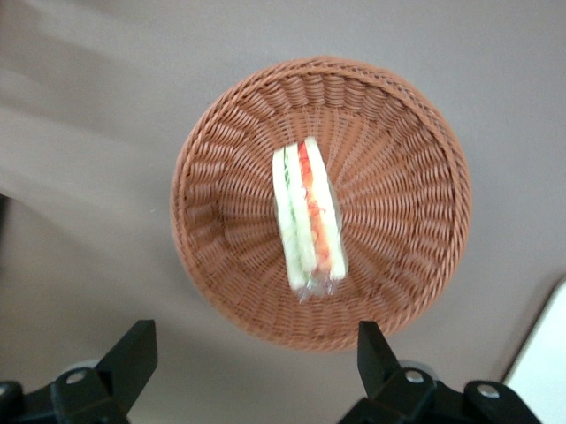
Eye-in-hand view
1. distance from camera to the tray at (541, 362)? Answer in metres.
0.404 m
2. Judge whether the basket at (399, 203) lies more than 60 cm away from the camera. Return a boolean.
false
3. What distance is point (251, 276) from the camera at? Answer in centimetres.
39.7 cm
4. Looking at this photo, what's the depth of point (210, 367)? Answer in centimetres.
43.5 cm
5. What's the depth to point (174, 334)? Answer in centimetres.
42.9 cm
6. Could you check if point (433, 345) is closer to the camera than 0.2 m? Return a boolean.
false
